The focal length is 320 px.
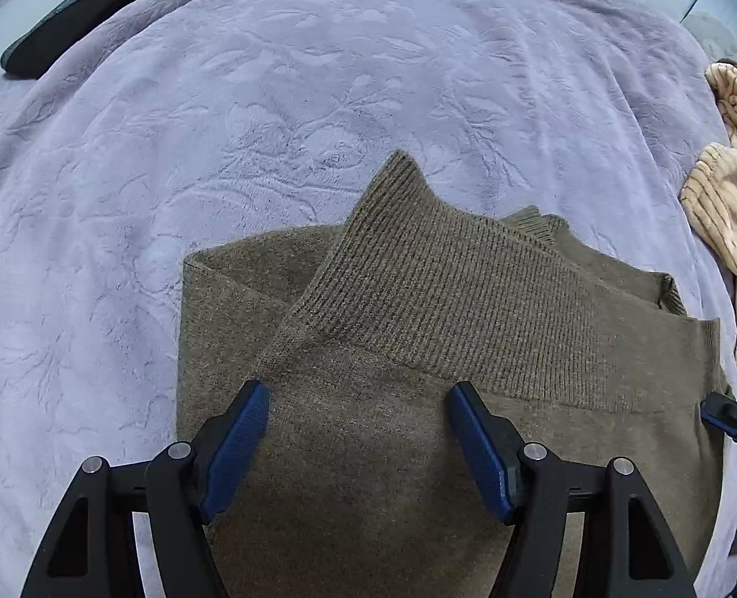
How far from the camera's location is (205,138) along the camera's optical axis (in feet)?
0.463

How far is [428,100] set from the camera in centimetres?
17.7

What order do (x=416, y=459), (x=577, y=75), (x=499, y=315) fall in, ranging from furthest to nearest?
1. (x=577, y=75)
2. (x=499, y=315)
3. (x=416, y=459)

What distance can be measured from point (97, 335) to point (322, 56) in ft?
0.706

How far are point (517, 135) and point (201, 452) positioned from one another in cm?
23.5

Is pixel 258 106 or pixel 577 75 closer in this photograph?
pixel 258 106

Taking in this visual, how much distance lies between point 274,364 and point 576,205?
198mm

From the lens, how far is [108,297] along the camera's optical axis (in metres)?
0.113

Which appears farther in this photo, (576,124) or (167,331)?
(576,124)

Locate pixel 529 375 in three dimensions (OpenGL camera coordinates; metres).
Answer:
(0.068, -0.032, -0.123)

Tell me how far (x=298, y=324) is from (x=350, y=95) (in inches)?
5.61

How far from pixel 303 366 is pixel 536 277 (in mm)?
110

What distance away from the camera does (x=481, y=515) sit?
0.103 metres

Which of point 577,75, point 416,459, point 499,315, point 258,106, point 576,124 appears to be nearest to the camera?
point 416,459

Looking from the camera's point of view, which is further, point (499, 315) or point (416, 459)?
point (499, 315)

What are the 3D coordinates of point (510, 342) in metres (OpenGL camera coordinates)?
(0.060, -0.018, -0.126)

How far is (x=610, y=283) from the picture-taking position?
159mm

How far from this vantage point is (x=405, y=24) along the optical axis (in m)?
0.211

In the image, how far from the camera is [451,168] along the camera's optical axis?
16.2 centimetres

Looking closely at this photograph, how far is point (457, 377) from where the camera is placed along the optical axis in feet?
0.387

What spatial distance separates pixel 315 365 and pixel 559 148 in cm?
21.8

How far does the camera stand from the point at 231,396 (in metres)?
0.105

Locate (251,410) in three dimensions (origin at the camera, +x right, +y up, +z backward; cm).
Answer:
(-3.5, -3.4, -9.0)
